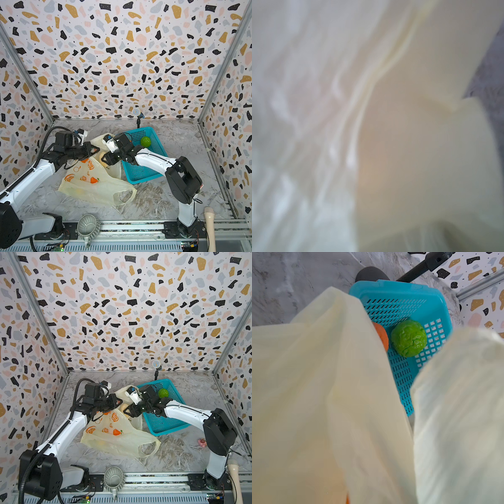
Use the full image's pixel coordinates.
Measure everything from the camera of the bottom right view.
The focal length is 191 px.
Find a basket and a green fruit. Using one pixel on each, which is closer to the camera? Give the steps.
Basket: at (418, 293), depth ≈ 32.7 cm
Green fruit: at (408, 338), depth ≈ 38.0 cm
Compare the depths: 32.7 < 38.0
Closer to the camera: basket
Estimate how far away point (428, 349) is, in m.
0.430
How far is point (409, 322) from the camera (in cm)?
38.1
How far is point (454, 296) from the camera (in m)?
0.726
